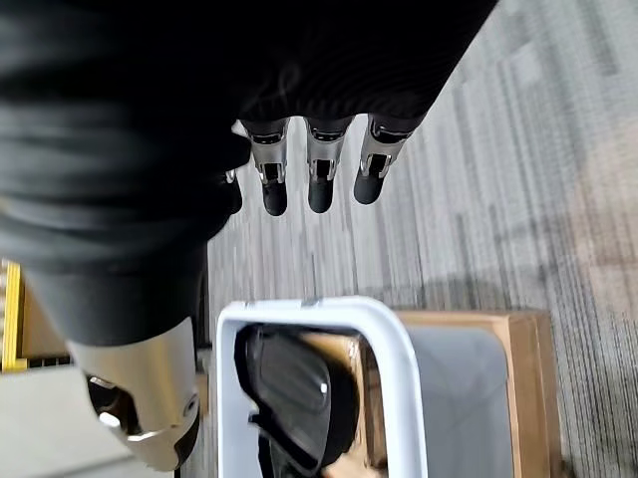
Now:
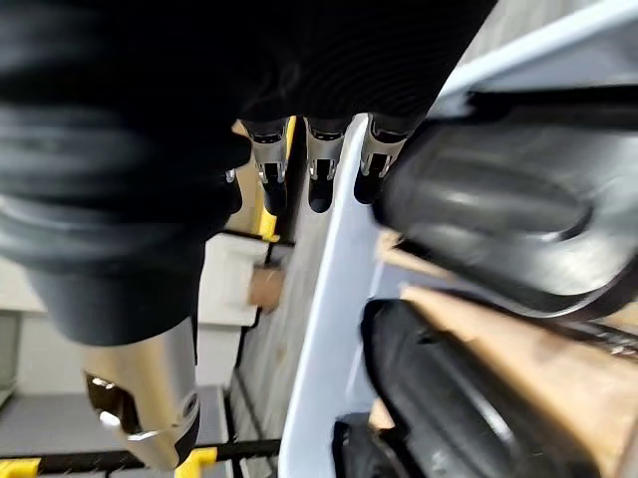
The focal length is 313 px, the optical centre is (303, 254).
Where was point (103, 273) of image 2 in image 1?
on the gripper
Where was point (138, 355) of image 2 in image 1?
on the gripper
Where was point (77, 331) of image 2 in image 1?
on the gripper
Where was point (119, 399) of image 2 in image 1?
on the gripper
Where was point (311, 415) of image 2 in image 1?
out of view
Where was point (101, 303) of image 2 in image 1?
on the gripper
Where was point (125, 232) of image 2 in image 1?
on the gripper
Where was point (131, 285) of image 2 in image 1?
on the gripper
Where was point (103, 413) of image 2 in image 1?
on the gripper
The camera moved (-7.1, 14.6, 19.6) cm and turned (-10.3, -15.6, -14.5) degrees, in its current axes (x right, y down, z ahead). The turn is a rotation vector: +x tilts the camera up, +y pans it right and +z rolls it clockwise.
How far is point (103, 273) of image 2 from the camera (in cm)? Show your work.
In image 1: it moves with the camera, so can't triangulate
Estimated depth: about 5.3 cm
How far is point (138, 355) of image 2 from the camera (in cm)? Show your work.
In image 1: it moves with the camera, so can't triangulate
Estimated depth: about 6.4 cm
